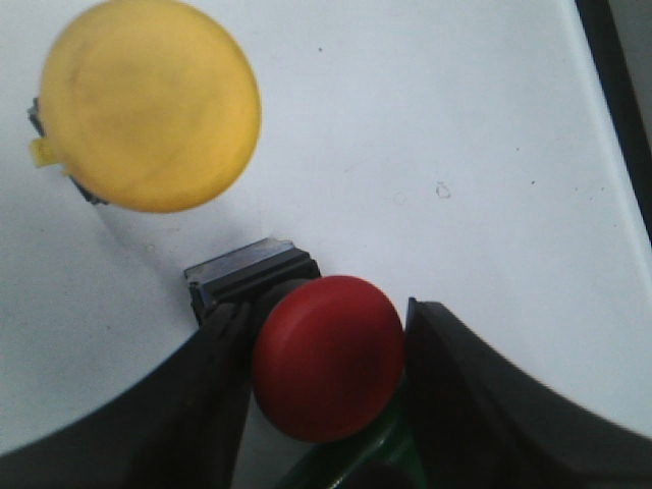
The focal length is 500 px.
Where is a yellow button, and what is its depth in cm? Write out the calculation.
Location: (150, 99)
Opposite edges: (40, 105), (260, 105)
Size in pixels = 260 − 40 = 220 px
True size ≈ 3.8 cm
Distance from the camera = focal length × true size / size in pixels = 500 × 3.8 / 220 = 8.6 cm
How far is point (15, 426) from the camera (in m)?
0.149
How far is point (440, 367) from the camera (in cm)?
9.8
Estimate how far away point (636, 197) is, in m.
0.292
